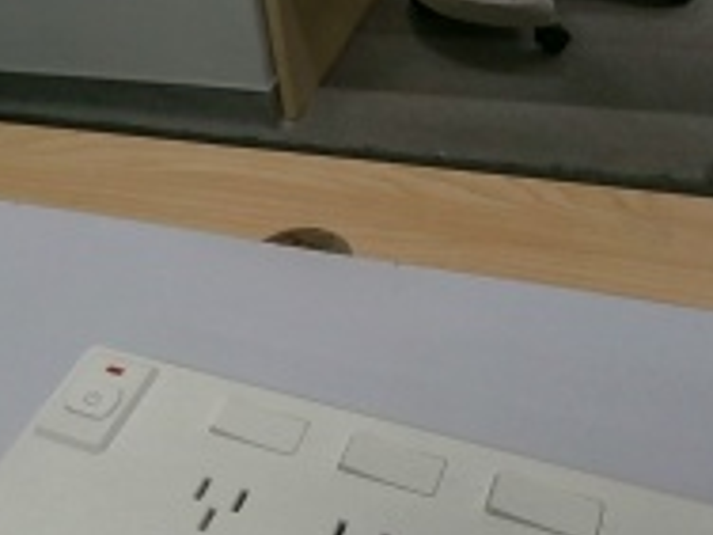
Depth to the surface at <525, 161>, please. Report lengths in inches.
Approx. 59 inches

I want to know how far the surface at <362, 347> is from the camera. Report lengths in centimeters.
Approx. 31 centimeters

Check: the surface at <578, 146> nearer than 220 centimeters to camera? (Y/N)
Y

